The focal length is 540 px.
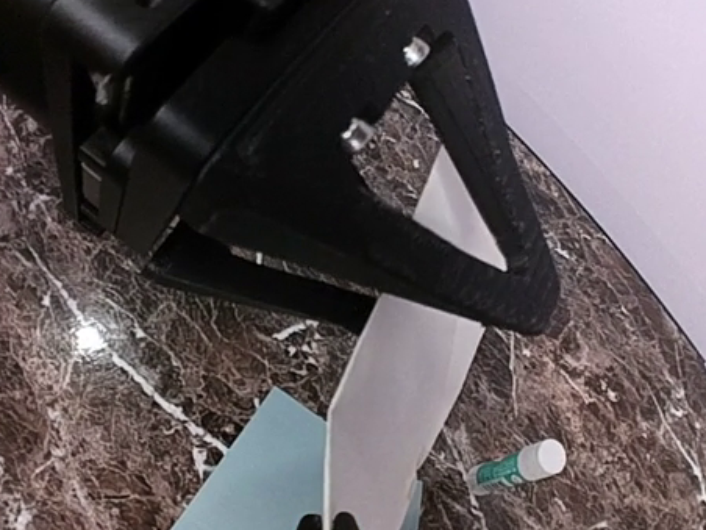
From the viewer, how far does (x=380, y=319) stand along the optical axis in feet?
0.444

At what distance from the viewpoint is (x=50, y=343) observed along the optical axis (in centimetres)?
31.6

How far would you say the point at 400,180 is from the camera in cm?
50.6

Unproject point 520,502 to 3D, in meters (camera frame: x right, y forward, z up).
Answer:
(0.134, 0.381, -0.186)

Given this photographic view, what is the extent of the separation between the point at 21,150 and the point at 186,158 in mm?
405

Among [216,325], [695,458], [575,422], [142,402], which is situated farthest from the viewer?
[695,458]

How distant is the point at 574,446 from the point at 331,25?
444 mm

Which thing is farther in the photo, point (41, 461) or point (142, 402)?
point (142, 402)

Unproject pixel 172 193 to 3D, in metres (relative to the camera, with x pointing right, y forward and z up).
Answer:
(-0.027, 0.076, 0.011)

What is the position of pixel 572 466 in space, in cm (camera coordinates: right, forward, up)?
(19.0, 41.3, -17.2)

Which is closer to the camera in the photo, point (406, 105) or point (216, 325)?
point (216, 325)

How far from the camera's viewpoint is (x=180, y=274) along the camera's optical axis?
0.399 feet

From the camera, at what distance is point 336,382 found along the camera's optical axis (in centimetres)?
38.0

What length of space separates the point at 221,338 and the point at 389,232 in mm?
301

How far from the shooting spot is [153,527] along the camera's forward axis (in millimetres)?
285

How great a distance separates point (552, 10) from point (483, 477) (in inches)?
19.61

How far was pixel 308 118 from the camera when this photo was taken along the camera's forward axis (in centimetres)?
7.7

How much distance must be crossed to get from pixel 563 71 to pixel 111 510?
614 millimetres

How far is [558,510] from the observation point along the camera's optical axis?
0.388 metres

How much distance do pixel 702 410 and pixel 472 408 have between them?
325 mm

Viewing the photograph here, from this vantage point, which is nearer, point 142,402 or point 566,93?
point 142,402

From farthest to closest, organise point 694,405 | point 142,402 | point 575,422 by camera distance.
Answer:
point 694,405 > point 575,422 > point 142,402

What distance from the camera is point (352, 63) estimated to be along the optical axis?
8.1 cm
